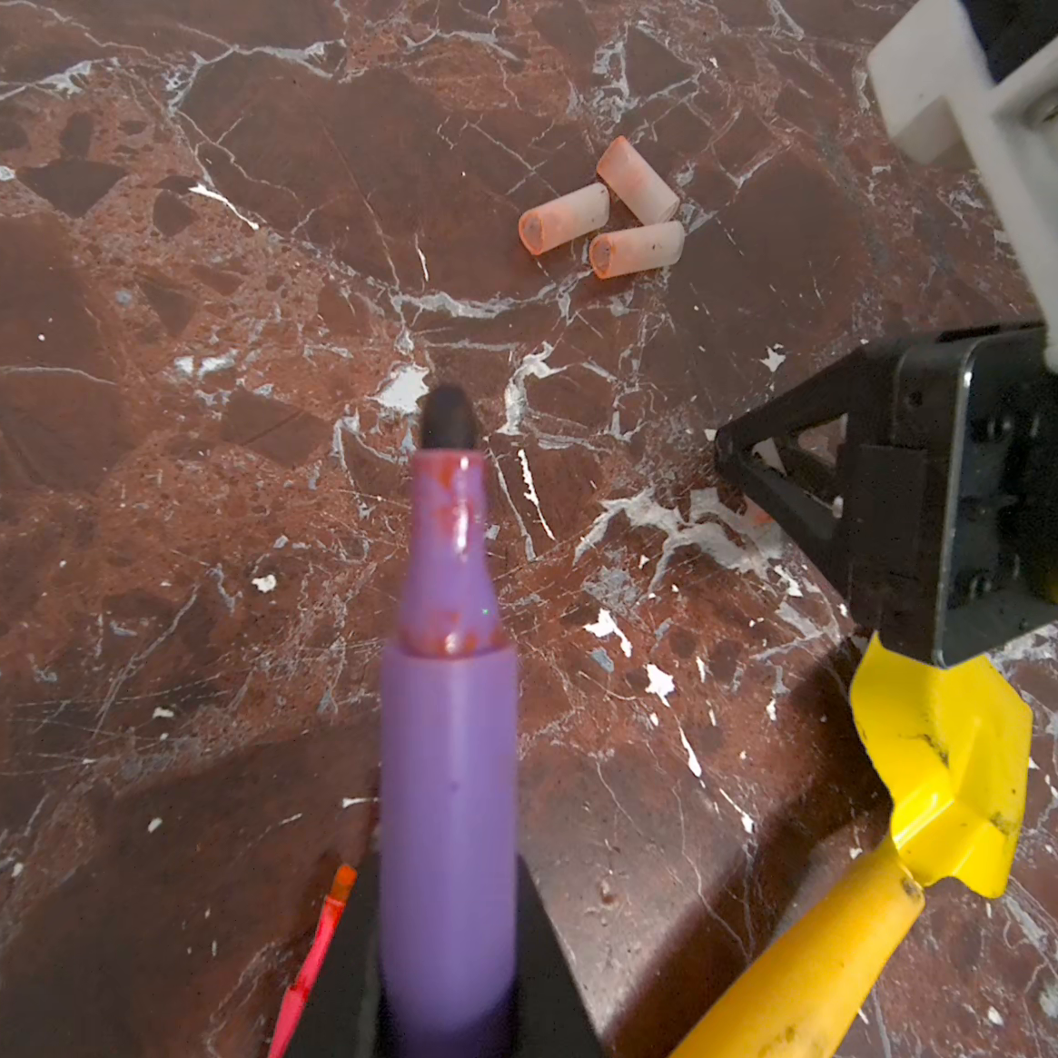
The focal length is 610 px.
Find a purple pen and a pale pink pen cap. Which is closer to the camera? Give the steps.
Purple pen: at (448, 966), depth ≈ 6.3 cm
Pale pink pen cap: at (624, 168), depth ≈ 25.5 cm
Depths: 6.3 < 25.5
Closer: purple pen
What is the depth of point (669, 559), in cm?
21.3
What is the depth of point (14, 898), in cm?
14.6
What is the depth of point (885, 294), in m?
0.282
